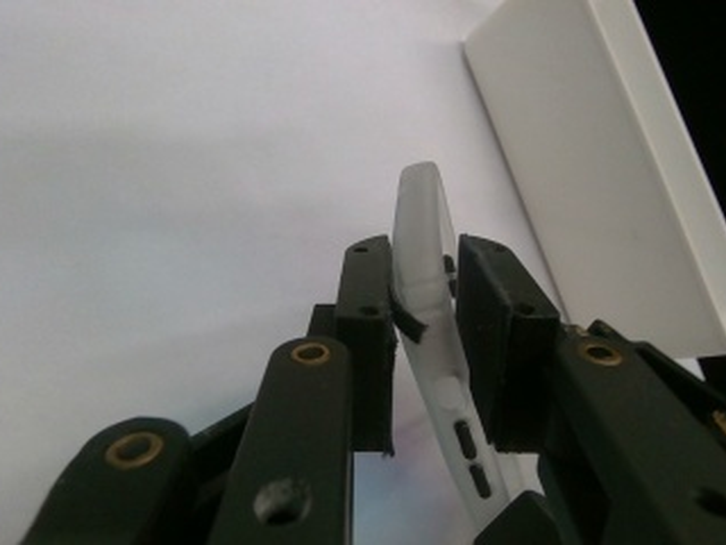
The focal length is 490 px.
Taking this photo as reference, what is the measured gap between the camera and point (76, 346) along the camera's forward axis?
0.16 m

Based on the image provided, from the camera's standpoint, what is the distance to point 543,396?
7.8cm

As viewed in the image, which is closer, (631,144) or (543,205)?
(631,144)

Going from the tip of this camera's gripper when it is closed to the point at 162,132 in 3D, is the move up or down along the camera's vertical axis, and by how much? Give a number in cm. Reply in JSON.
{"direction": "up", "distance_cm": 5.8}

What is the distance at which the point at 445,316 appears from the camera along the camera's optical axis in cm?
9.3

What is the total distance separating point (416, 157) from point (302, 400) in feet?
0.83

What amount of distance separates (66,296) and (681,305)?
0.32 metres

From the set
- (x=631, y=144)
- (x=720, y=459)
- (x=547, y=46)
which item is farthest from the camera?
(x=547, y=46)

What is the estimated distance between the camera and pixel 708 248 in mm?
350

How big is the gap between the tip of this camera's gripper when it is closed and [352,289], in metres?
0.03

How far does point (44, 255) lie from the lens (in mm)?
161

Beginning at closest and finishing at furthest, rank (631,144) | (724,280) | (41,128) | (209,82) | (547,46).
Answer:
(41,128) < (209,82) < (631,144) < (547,46) < (724,280)

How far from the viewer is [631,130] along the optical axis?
0.954ft

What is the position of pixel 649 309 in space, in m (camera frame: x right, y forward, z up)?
(0.180, 0.303, -0.024)

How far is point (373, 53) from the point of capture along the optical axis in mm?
301

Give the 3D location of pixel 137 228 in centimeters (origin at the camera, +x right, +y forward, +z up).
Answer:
(-8.3, 18.2, 1.6)

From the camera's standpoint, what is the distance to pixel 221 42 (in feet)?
0.76

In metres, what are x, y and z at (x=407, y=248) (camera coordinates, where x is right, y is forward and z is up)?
(0.009, 0.105, 0.005)

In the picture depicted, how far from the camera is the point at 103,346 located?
6.46 inches

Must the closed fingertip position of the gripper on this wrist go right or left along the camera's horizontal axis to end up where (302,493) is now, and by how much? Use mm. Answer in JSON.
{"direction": "left", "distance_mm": 19}

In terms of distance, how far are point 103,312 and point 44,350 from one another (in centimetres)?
2.1

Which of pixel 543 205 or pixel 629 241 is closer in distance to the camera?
pixel 629 241

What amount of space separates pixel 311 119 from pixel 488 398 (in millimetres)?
203

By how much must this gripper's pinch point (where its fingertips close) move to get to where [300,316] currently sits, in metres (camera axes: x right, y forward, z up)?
(-0.040, 0.104, -0.017)

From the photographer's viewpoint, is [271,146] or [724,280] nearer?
[271,146]

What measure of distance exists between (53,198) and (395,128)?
0.614 feet

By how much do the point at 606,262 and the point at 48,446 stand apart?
0.31 metres
